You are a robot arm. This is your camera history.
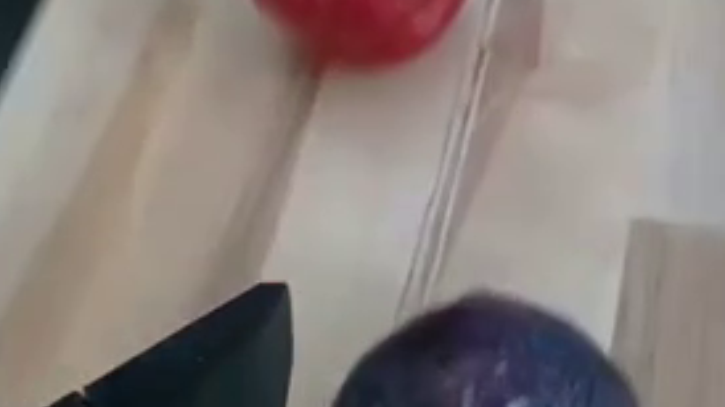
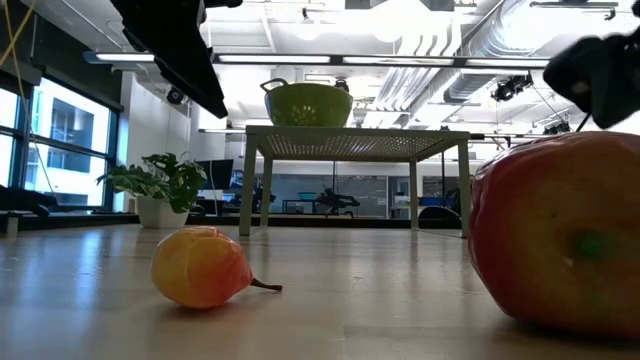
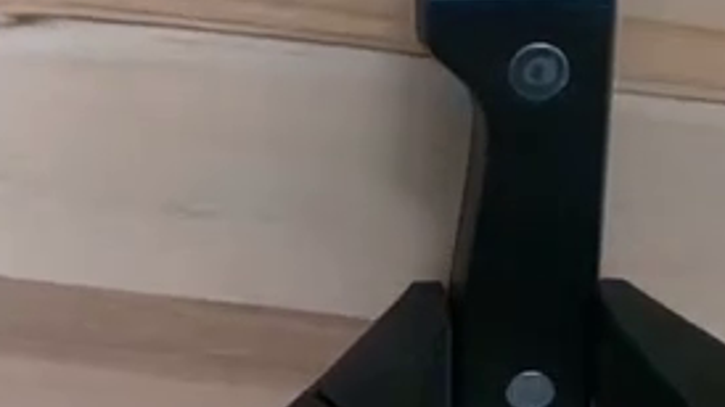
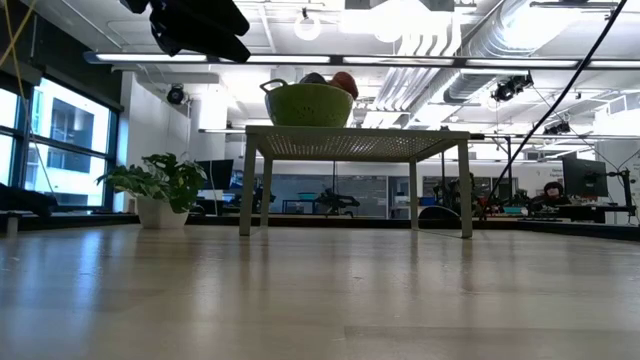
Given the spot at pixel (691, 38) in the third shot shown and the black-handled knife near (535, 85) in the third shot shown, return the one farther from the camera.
My answer is the spot at pixel (691, 38) in the third shot shown.

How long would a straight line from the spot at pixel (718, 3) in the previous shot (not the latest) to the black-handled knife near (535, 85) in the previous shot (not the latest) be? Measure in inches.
It comes to 1.4 in.

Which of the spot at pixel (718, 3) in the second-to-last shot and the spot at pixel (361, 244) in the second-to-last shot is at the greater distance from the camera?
It would be the spot at pixel (361, 244) in the second-to-last shot.

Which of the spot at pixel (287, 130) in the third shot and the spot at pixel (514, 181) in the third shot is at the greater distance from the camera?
That would be the spot at pixel (287, 130) in the third shot.

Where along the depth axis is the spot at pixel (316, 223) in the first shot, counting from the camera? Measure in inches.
Around 9.0 in.

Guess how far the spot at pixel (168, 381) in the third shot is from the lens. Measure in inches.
It's 5.4 in away.

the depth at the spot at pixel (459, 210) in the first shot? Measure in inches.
Close to 8.7 in.

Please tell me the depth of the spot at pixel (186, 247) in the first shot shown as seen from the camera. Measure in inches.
The camera is 9.2 in from the spot at pixel (186, 247) in the first shot shown.

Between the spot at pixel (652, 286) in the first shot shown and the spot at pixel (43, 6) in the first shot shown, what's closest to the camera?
The spot at pixel (652, 286) in the first shot shown.

